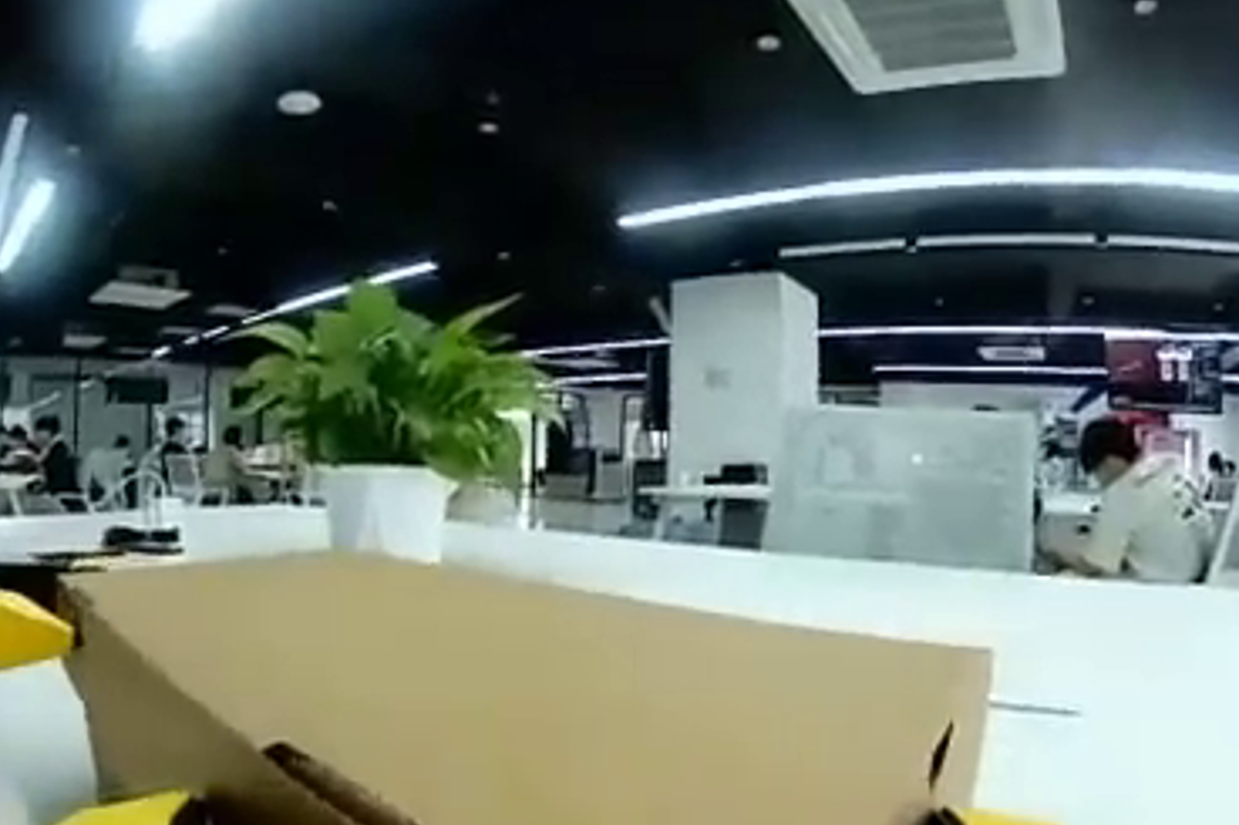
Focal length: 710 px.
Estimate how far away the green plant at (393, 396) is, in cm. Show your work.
Physical size: about 17.1 cm
Edge pixels: (385, 461), (404, 311)
Apparent size = sqrt((404 - 385)^2 + (461 - 311)^2) = 151 px
Depth = focal length * physical size / apparent size = 710 * 17.1 / 151 = 80.4 cm
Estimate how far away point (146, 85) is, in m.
2.528
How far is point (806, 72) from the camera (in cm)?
252.7
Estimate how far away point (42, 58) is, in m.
2.082
